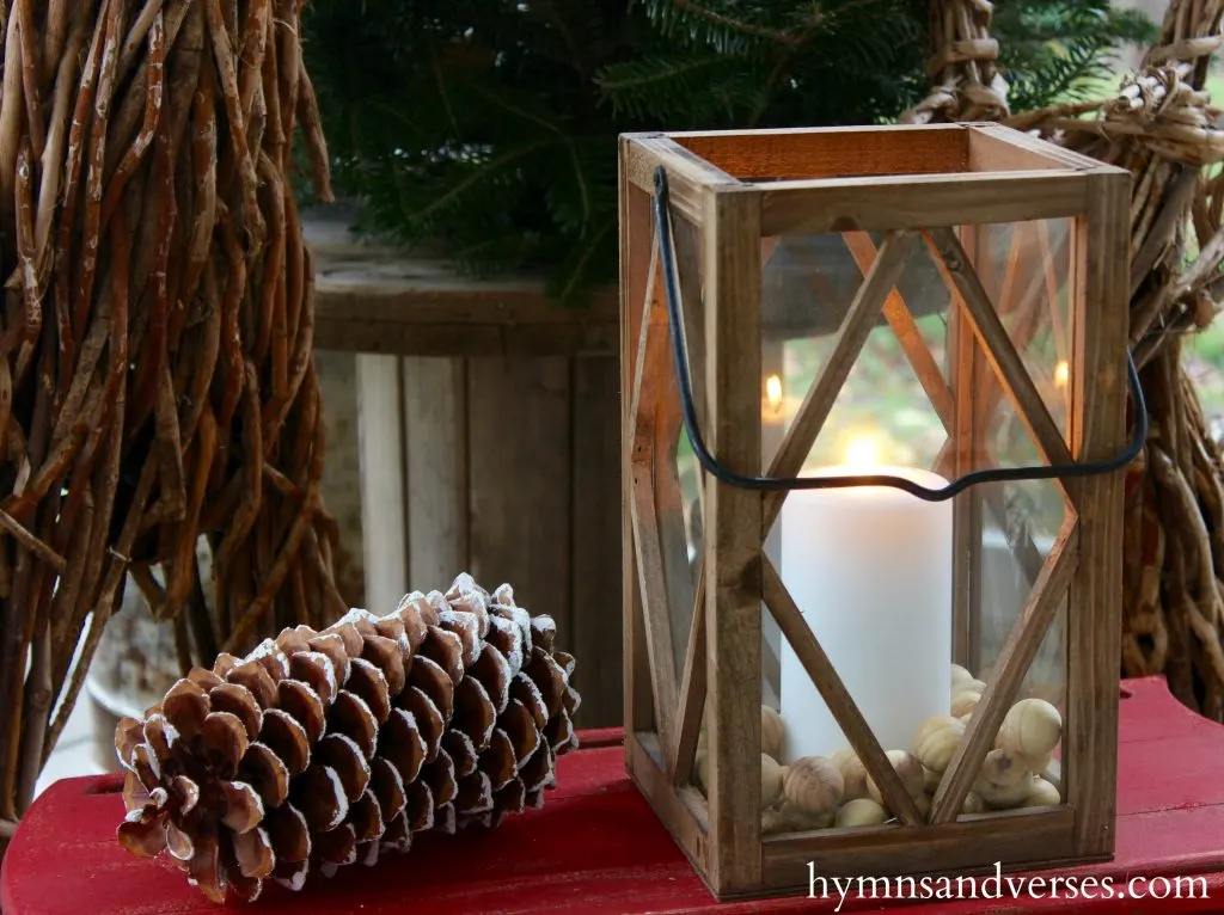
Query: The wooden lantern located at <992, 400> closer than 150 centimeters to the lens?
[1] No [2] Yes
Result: 2
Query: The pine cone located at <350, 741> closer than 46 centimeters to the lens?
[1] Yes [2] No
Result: 2
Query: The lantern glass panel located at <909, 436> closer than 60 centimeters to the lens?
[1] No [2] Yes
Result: 1
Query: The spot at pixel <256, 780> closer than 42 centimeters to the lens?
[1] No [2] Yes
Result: 1
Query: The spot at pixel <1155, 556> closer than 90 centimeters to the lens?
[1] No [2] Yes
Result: 1
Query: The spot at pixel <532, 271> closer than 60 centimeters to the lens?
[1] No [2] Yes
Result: 1
